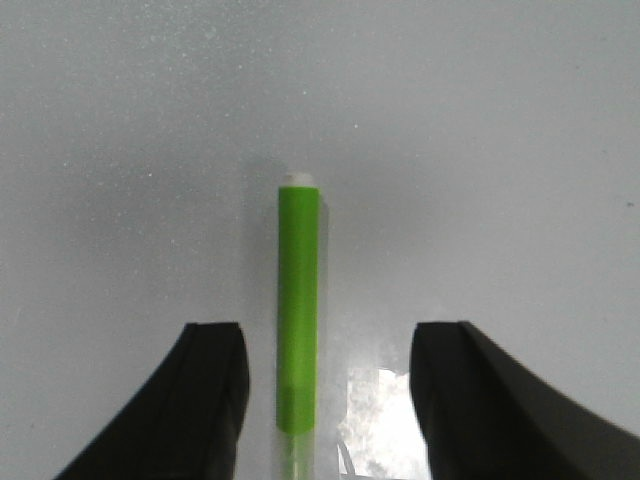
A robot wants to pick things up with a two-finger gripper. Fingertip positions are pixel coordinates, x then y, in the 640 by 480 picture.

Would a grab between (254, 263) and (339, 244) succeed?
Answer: Yes

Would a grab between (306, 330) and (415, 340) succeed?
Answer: No

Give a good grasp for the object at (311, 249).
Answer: [[250, 304], [343, 305]]

